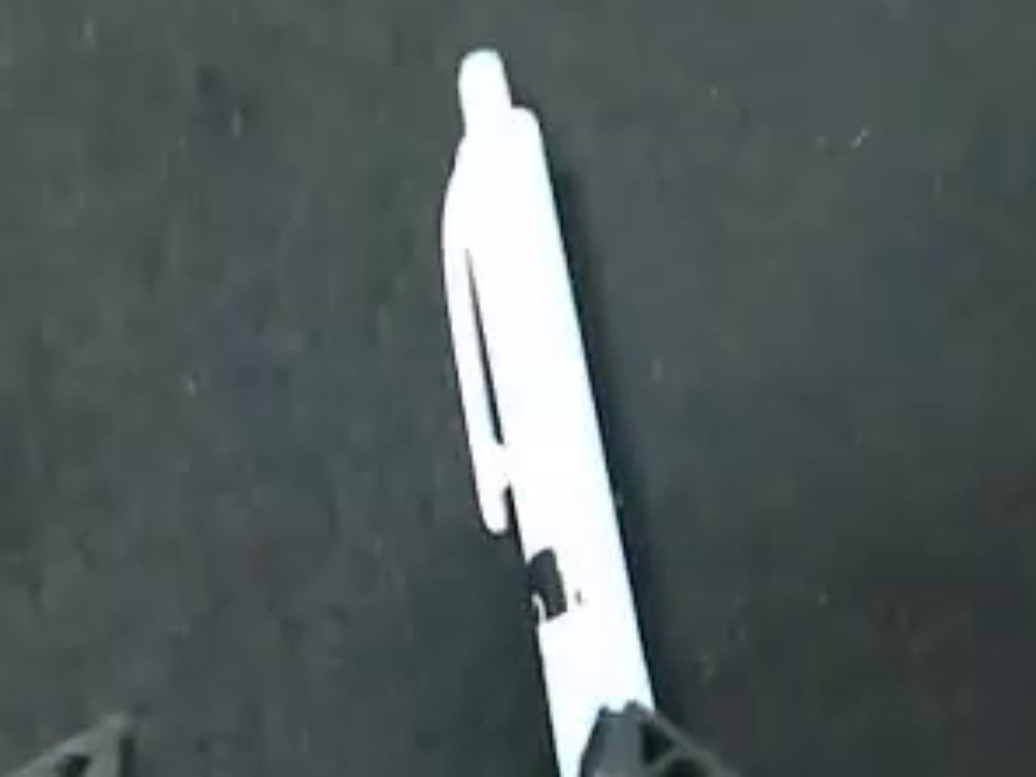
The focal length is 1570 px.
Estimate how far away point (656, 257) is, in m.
0.19
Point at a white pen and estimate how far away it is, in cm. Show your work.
Position in the image: (526, 407)
Edges: (469, 444), (597, 419)
Apparent span = √((597 - 469)² + (444 - 419)²) = 130 px
True span ≈ 1.5 cm
Depth = focal length · true span / apparent span = 1570 · 1.5 / 130 = 18.1 cm
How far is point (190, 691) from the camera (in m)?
0.18
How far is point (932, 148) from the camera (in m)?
0.19
